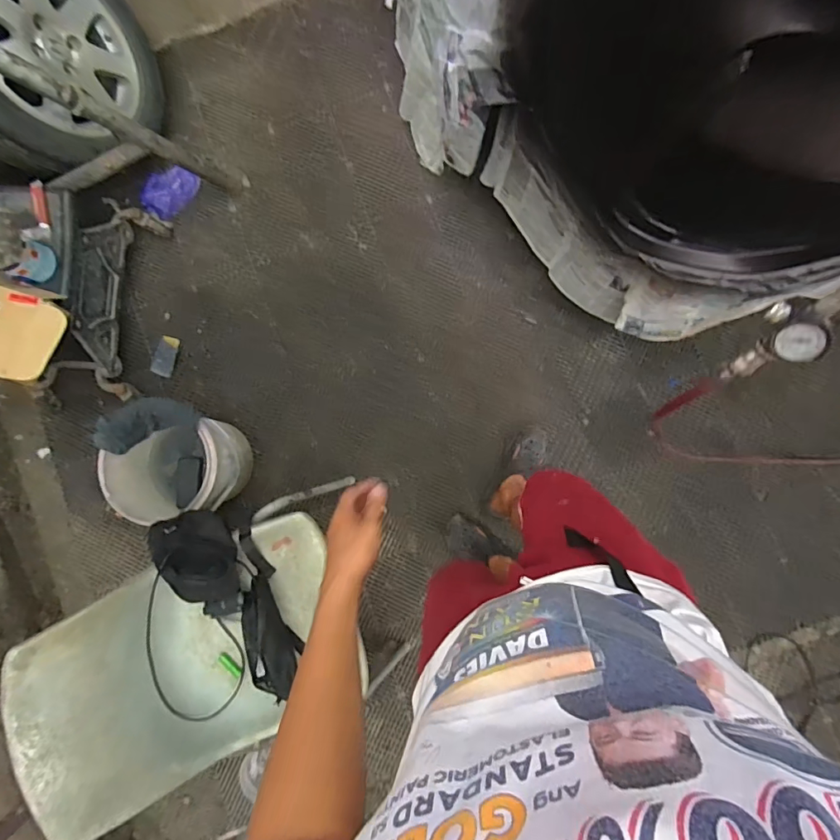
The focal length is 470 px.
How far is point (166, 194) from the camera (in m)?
1.426
